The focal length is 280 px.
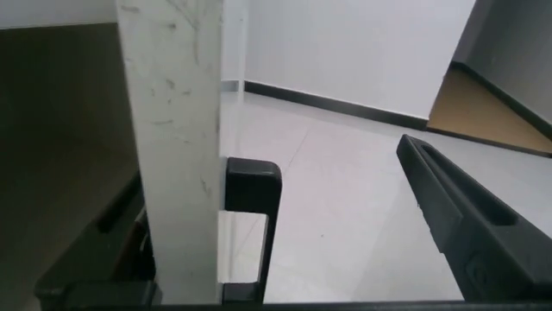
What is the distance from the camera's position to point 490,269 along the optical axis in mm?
71

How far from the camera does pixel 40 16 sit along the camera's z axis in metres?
0.181

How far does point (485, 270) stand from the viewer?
0.072m
